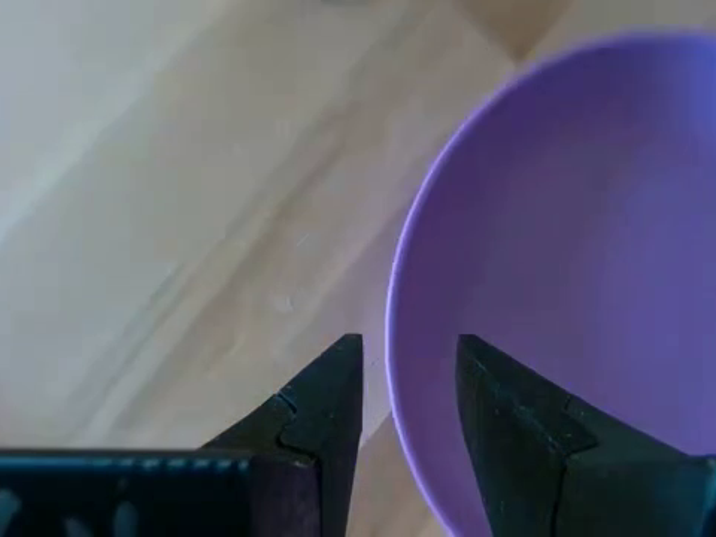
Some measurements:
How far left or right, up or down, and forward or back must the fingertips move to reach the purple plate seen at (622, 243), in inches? right 3 inches, up 0 inches, forward 3 inches
